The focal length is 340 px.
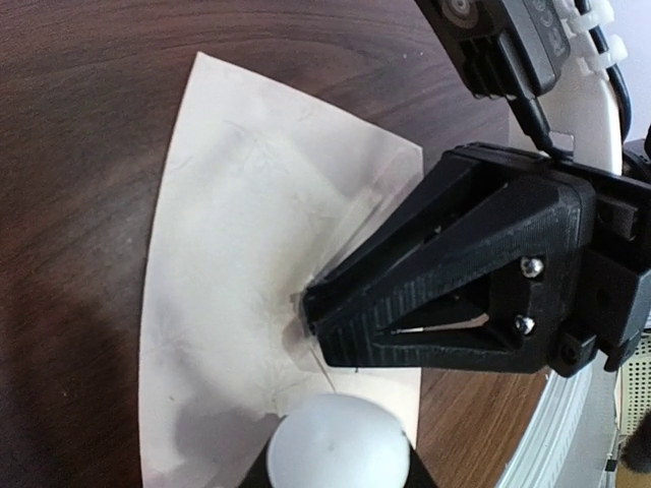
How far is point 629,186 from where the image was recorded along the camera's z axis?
0.240 feet

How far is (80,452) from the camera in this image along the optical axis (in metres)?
0.063

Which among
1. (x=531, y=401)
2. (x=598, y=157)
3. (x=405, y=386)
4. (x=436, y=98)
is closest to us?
(x=598, y=157)

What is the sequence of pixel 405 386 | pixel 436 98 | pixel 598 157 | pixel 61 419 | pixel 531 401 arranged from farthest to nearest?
pixel 531 401 > pixel 436 98 > pixel 405 386 > pixel 598 157 > pixel 61 419

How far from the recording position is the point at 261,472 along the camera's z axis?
0.064 metres

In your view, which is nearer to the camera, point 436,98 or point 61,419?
point 61,419

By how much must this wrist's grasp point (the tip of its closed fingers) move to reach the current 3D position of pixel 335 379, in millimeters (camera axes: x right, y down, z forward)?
(-1, -9, 22)

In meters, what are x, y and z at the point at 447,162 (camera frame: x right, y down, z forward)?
(0.042, -0.034, 0.120)

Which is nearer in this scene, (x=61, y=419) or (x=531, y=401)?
(x=61, y=419)

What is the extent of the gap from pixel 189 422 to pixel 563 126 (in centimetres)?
15.0

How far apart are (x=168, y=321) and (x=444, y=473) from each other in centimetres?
15.1

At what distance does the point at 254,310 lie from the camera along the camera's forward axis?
101 millimetres

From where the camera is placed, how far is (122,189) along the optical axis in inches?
3.22

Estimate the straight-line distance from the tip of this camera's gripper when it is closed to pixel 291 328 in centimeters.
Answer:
3.6

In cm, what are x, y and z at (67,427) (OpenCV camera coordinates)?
(-6.9, 4.5, 6.2)

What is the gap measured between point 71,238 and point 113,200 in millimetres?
16

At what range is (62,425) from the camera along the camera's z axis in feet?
0.203

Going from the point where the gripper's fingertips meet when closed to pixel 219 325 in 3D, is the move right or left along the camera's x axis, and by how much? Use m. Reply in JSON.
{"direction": "left", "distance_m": 0.034}

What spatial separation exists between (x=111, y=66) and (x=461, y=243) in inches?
4.60

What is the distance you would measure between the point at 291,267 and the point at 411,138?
97 mm

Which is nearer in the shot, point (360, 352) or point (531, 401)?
point (360, 352)

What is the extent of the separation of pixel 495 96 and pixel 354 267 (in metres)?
0.070

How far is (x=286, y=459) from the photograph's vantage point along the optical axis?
0.066m

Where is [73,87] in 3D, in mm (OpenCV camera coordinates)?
(-78, -50, 74)

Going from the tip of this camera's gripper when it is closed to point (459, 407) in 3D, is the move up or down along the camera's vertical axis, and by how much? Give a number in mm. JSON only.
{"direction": "down", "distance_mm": 27}

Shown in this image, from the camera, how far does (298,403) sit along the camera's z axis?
10.5 cm

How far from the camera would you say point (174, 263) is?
0.089 m
